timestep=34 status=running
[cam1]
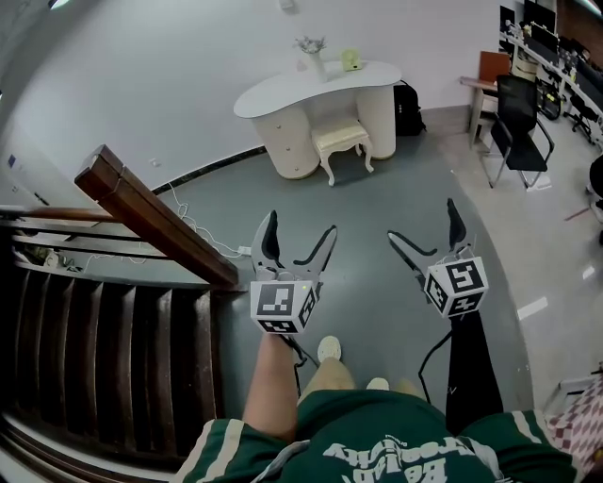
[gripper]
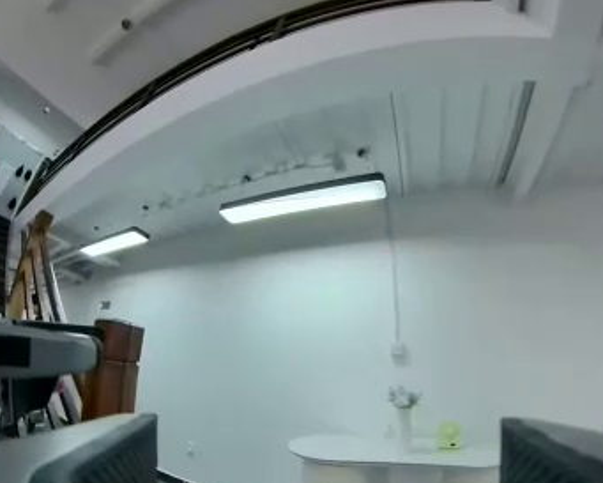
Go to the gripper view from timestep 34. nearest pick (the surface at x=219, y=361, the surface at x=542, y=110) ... surface at x=542, y=110
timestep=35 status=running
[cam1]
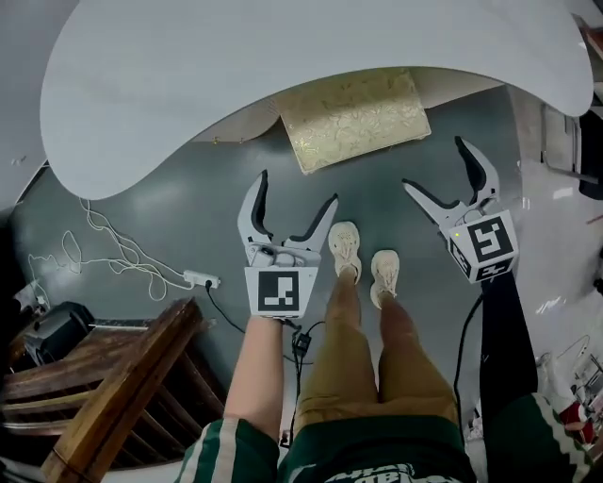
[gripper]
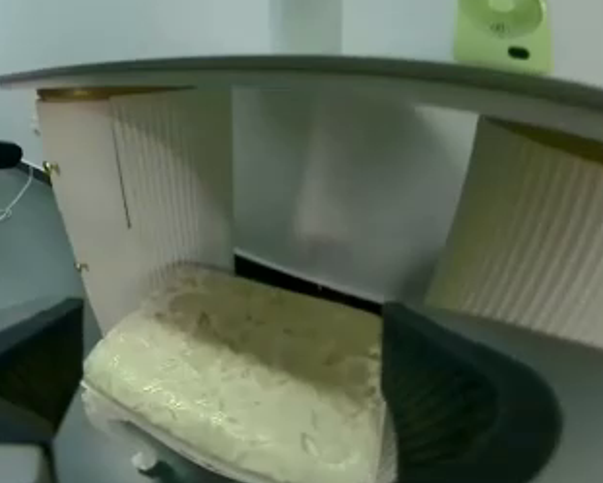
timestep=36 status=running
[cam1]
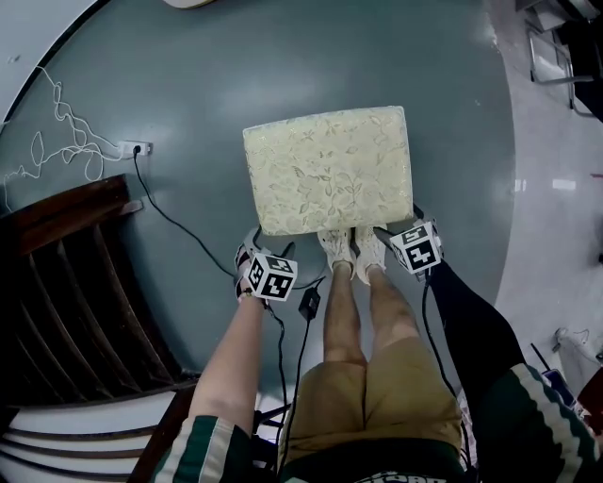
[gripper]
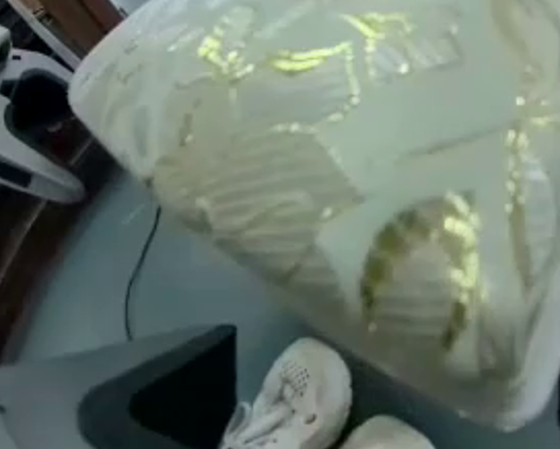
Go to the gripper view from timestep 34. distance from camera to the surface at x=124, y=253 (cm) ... 337
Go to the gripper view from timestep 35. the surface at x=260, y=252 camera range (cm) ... 100
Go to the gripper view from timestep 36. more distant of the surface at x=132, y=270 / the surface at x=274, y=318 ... surface at x=132, y=270
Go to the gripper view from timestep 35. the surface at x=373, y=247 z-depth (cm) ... 85
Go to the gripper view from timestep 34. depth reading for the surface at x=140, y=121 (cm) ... 156
